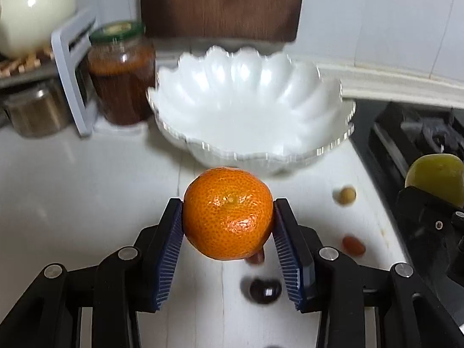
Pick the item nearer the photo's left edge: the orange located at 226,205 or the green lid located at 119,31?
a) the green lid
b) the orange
a
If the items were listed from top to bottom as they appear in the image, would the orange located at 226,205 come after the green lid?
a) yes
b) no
a
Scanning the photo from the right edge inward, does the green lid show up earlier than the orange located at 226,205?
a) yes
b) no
b
